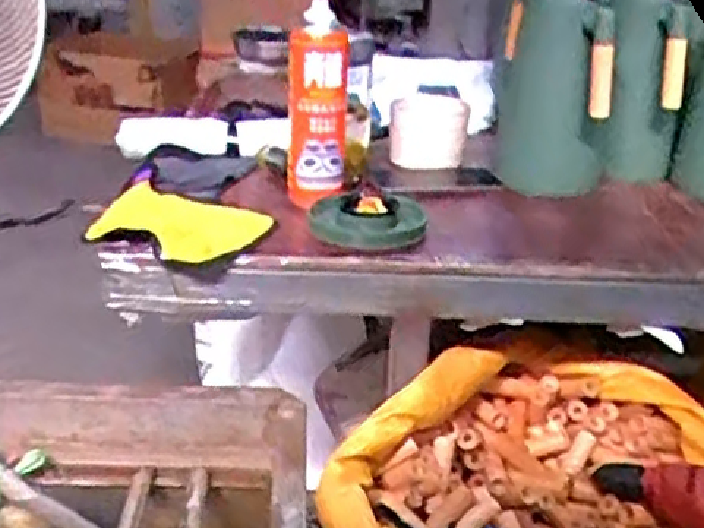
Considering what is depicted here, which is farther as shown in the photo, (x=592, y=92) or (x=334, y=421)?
(x=334, y=421)

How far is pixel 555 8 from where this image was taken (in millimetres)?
1140

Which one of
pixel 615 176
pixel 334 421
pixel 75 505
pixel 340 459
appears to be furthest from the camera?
pixel 334 421

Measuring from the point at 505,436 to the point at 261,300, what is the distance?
0.339m

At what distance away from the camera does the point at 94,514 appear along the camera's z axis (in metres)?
0.972

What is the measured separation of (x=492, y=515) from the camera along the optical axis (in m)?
0.924

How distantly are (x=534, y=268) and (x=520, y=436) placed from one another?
258 millimetres

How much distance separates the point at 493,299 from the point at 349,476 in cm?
22.9

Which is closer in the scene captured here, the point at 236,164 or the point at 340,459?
the point at 340,459

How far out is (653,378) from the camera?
101.2 centimetres

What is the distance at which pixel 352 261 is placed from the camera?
933 millimetres

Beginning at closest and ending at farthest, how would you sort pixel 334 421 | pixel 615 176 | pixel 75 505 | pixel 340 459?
pixel 340 459
pixel 75 505
pixel 615 176
pixel 334 421

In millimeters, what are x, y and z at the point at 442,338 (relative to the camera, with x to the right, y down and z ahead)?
(97, 80, 972)

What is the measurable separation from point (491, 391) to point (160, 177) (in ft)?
1.516

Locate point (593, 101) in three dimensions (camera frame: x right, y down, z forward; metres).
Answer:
(0.275, -0.185, 1.038)

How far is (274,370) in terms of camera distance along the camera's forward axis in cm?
170.0

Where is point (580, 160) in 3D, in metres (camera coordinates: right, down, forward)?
(0.281, -0.128, 1.120)

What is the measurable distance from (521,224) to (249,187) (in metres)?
0.330

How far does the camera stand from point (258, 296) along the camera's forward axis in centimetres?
92.4

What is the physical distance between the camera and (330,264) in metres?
0.926

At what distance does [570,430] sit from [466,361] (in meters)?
0.162

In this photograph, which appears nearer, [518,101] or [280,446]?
[280,446]

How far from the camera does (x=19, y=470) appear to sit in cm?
95.2
